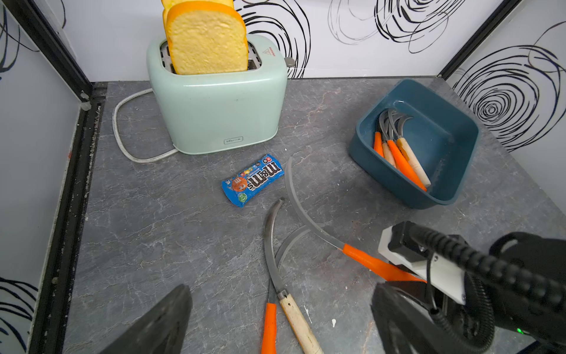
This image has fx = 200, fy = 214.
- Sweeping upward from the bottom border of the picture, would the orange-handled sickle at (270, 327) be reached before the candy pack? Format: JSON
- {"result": "yes"}
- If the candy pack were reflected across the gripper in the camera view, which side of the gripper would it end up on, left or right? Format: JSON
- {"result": "right"}
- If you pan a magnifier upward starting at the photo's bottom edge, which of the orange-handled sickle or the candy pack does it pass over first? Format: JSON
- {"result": "the orange-handled sickle"}
